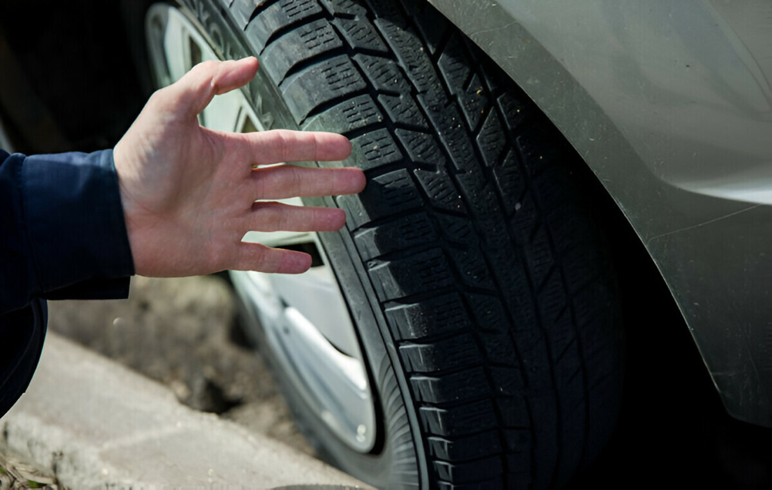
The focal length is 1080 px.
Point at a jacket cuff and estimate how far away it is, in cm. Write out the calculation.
Position in the image: (76, 225)
Opposite edges: (62, 154), (91, 296)
Size in pixels = sqrt((91 - 62)**2 + (296 - 154)**2) = 145 px
Real size ~ 10.5 cm
Distance from the camera = focal length * real size / size in pixels = 1080 * 10.5 / 145 = 78.2 cm
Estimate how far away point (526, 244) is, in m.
0.812
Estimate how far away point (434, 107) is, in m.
0.788
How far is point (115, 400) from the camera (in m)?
1.067
